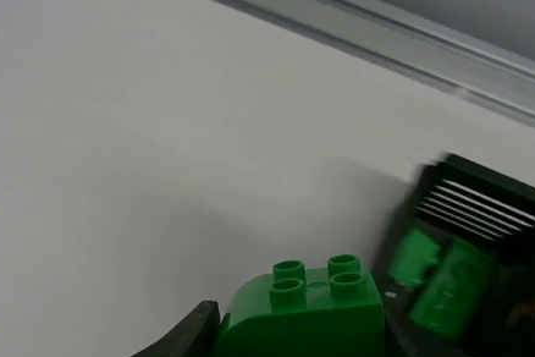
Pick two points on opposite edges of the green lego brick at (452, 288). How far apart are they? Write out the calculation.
True size: about 3.3 cm
Endpoints: (431, 277), (477, 302)
Apparent size = sqrt((477 - 431)^2 + (302 - 277)^2) = 52 px
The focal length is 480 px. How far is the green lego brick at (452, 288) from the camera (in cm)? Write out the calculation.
Depth = focal length * true size / apparent size = 480 * 3.3 / 52 = 30.5 cm
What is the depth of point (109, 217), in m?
0.322
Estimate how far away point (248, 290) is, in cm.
14.9
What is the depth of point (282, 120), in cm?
33.2
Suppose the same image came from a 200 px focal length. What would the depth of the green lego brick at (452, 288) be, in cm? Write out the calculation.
Depth = focal length * true size / apparent size = 200 * 3.3 / 52 = 12.7 cm
